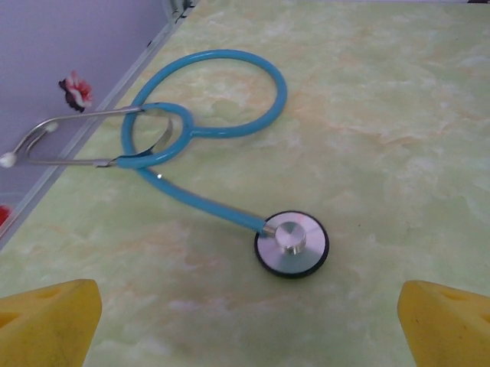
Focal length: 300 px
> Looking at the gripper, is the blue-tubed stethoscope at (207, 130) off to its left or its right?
Left.
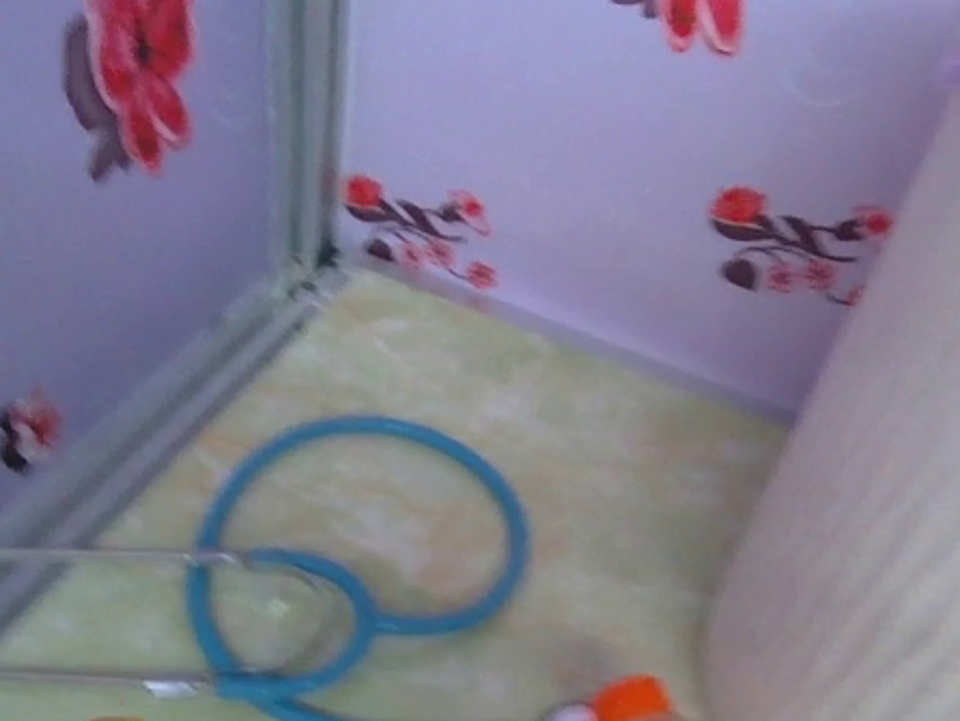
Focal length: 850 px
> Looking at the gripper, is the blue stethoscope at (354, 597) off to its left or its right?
Left.
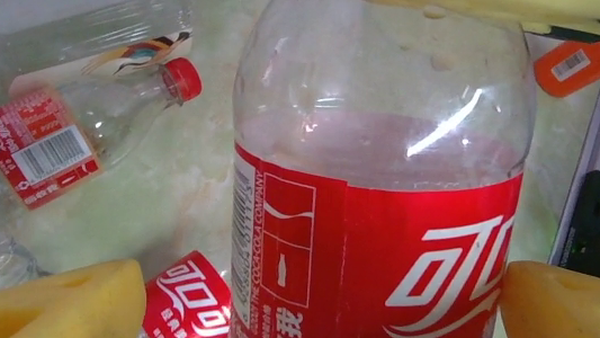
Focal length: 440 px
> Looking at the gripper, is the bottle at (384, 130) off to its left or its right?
Right.
